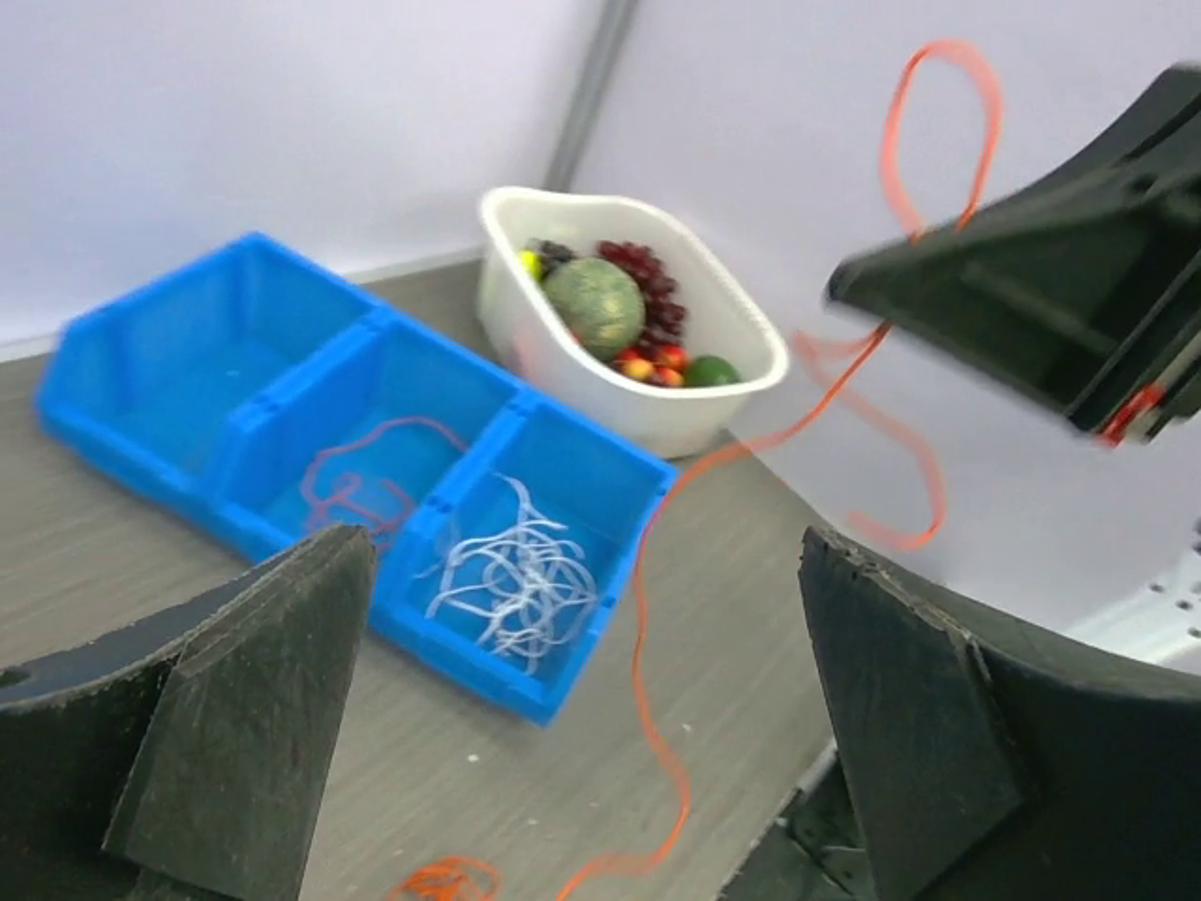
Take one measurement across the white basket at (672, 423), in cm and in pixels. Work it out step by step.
True size ≈ 32.1 cm
Opposite edges: (486, 233), (759, 391)
Size in pixels = √((759 - 486)² + (391 - 233)²) = 315 px
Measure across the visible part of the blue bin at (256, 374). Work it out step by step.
True size ≈ 45.0 cm
Opposite edges: (102, 308), (614, 604)
Size in pixels = √((614 - 102)² + (604 - 308)²) = 591 px
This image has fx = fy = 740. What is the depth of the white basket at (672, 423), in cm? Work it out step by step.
Distance = focal length · true size / size in pixels = 740 · 32.1 / 315 = 75.4 cm
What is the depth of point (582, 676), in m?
0.62
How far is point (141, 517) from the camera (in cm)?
57.1
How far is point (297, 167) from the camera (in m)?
0.74
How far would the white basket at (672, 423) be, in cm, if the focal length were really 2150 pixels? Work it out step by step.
Distance = focal length · true size / size in pixels = 2150 · 32.1 / 315 = 219.1 cm
